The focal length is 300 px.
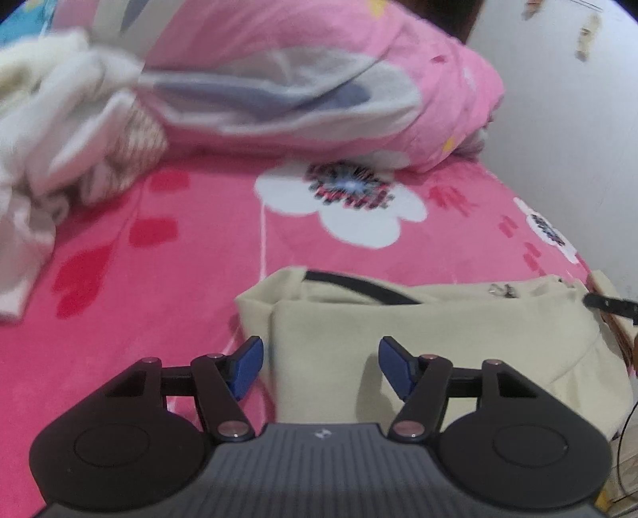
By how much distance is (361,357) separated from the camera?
15.6 centimetres

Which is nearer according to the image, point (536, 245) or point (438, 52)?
point (438, 52)

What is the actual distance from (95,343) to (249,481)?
0.165 meters

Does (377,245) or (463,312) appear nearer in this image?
(463,312)

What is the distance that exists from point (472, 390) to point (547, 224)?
0.848 metres

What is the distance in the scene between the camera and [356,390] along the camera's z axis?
0.144 meters

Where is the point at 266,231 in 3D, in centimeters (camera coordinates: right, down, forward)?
(-5.1, -4.0, 27.8)

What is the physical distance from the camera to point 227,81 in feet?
0.852

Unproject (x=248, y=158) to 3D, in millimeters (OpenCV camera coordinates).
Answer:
(-93, -149, 357)

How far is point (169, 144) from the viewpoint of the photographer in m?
0.289

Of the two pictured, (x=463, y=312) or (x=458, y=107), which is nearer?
(x=463, y=312)

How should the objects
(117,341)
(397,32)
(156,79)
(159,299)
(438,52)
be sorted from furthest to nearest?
(438,52) > (397,32) > (156,79) > (159,299) > (117,341)

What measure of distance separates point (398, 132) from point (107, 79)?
0.345 m

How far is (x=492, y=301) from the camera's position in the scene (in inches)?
8.43

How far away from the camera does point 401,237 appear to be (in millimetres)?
337

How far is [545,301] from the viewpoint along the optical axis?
239 millimetres

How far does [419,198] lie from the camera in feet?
1.420

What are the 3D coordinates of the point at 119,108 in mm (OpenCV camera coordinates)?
(-160, -132, 169)

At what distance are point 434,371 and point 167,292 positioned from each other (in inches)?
7.11

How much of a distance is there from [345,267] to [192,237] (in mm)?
140

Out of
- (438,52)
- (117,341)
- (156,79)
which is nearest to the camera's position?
(117,341)

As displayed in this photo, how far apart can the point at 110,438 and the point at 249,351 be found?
2.96 inches

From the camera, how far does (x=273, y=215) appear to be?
0.981ft
